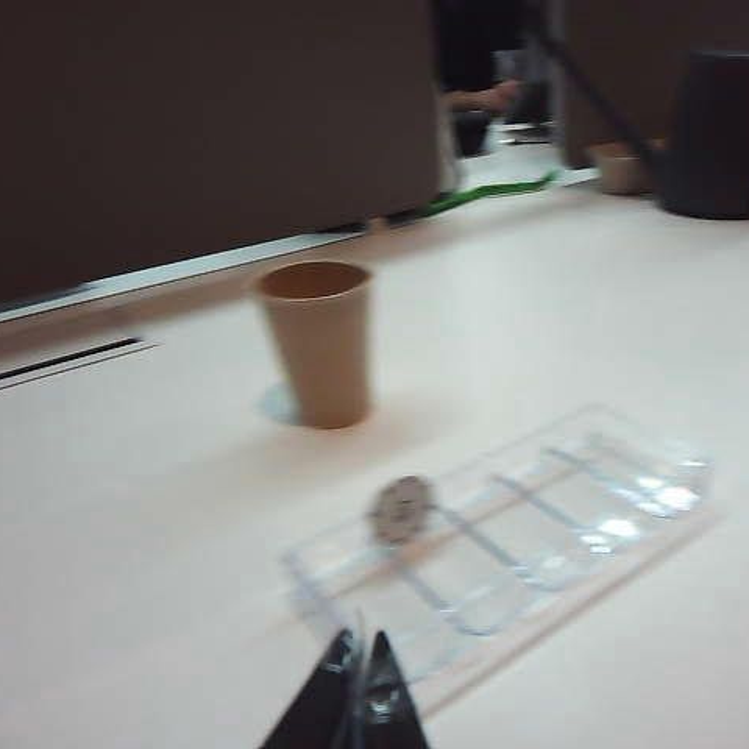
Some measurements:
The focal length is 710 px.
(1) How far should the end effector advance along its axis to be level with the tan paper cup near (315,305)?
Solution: 11.9 inches
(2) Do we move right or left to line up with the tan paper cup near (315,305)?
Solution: left
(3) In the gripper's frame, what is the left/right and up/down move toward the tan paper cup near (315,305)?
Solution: 2.2 inches to the left, then 3.1 inches down
